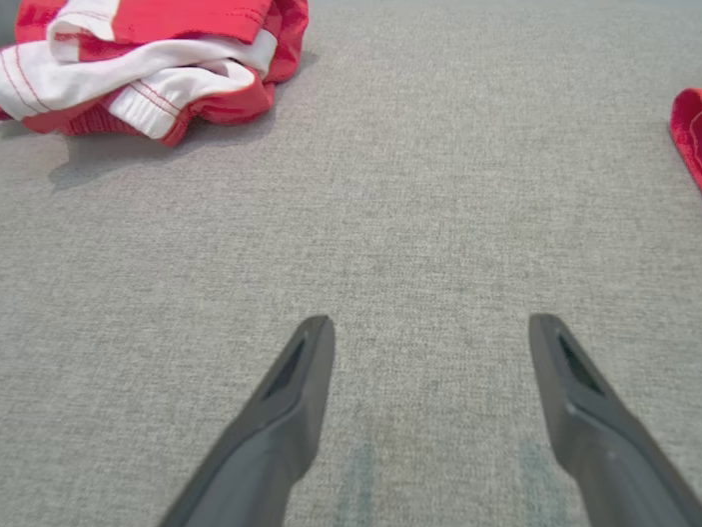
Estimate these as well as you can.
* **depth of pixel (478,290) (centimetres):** 16.1
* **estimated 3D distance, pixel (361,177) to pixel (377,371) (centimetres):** 9.2
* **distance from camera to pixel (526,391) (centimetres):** 13.5
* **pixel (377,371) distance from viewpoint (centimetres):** 15.0
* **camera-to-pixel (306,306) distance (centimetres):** 17.1
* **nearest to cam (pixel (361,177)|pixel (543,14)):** pixel (361,177)
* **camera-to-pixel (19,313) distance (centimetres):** 19.7
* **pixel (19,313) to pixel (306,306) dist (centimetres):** 10.7
